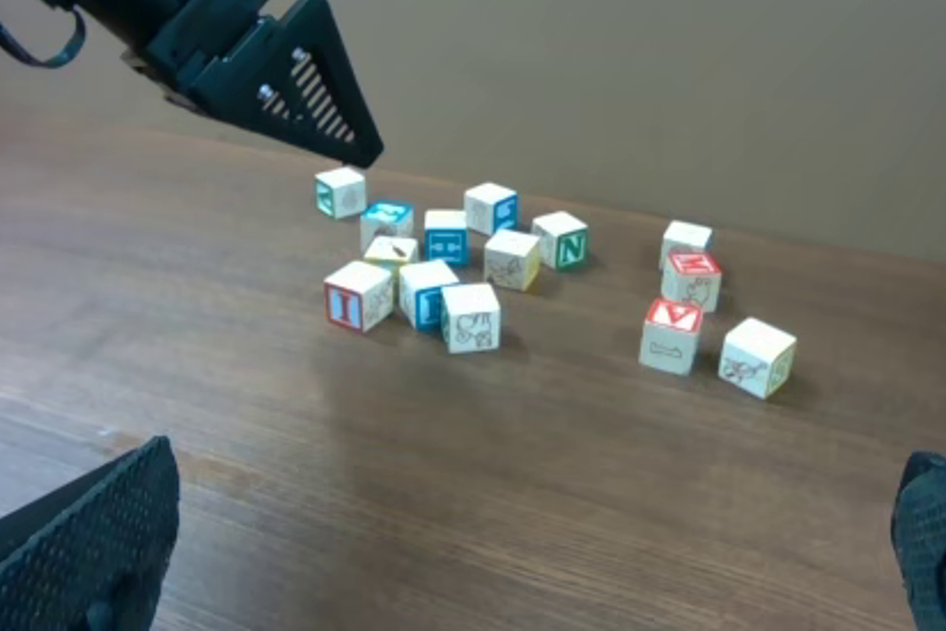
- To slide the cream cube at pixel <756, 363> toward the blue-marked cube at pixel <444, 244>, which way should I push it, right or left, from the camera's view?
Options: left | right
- left
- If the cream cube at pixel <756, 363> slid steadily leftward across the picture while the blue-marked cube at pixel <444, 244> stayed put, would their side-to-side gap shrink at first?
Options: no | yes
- yes
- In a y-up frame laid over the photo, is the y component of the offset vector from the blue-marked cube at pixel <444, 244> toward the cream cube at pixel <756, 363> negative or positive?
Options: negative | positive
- negative
